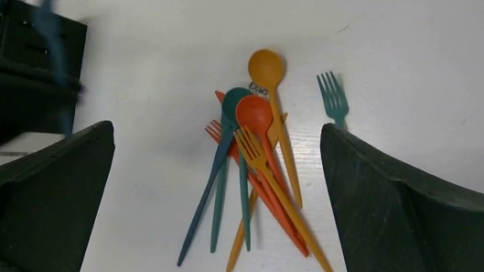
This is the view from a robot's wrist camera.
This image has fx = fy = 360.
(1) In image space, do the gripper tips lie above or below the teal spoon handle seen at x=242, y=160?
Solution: The gripper tips appear above the teal spoon handle seen at x=242, y=160 in the image.
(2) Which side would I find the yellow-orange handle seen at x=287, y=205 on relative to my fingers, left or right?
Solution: Right!
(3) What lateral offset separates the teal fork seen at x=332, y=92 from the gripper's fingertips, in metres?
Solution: Something like 0.112 metres right.
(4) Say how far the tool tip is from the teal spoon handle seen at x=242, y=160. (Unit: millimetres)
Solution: approx 262 millimetres
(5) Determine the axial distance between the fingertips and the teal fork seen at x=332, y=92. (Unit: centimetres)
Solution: 15.3 centimetres or so.
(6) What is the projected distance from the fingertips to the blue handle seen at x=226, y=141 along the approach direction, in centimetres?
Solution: 13.7 centimetres from the fingertips.
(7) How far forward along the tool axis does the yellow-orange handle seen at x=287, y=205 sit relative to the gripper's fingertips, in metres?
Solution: Looks like 0.061 metres.
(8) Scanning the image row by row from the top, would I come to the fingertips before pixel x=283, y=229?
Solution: Yes.
